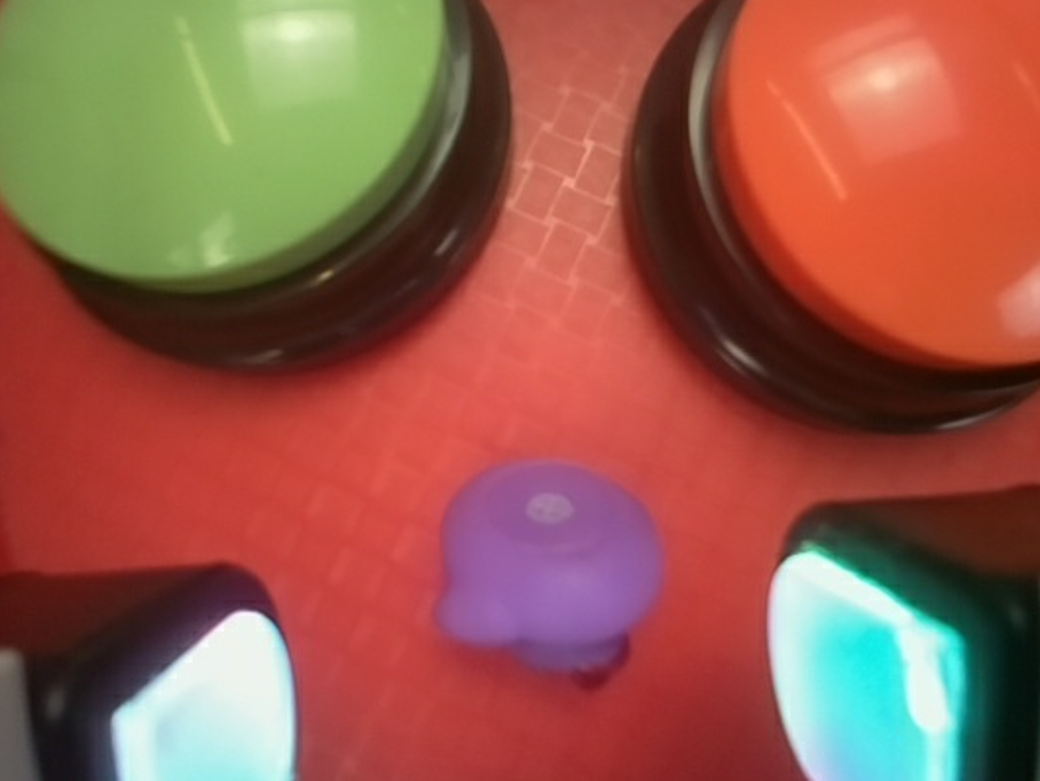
Query: In top-left-origin pixel coordinates, is the y of the orange-red button located at <946, 130> minus the y of the purple toy positive or negative?
Result: negative
Query: Is the orange-red button located at <946, 130>'s center x pixel coordinate greater than the purple toy's?
Result: yes
Query: Would the purple toy have a smaller row number than the orange-red button located at <946, 130> in an image array where row 0 is the top?
Result: no
Query: Told to pick the object farther left in the photo, which should the robot choose: the purple toy or the orange-red button located at <946, 130>?
Result: the purple toy
Query: If arms enter from the left and right edges of the photo and the nearer arm always does the grasp, should the left arm take the green button located at <217, 89>?
Result: yes
